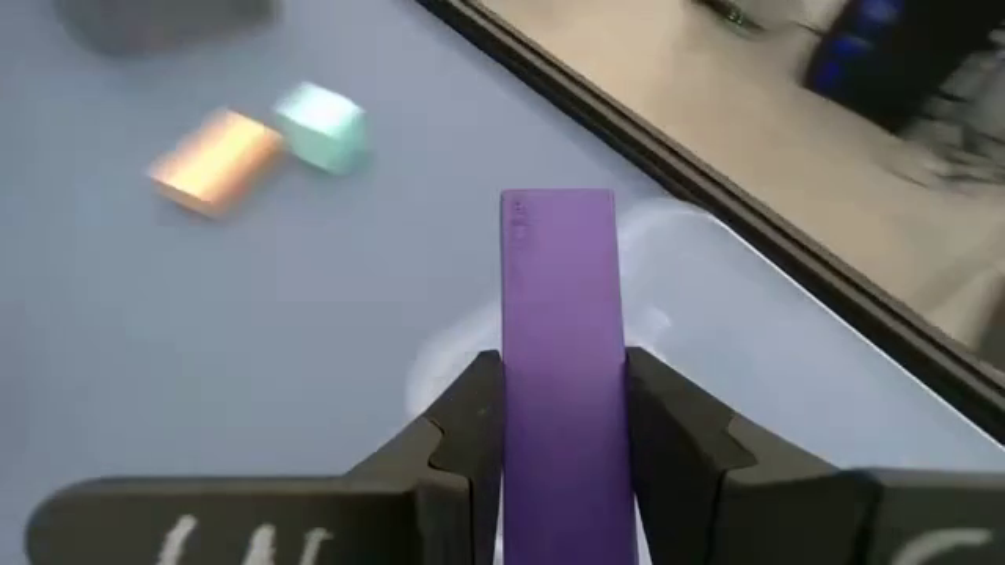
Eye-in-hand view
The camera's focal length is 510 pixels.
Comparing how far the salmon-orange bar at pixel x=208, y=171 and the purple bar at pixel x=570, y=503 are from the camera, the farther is the salmon-orange bar.
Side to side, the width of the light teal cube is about 0.053 metres.
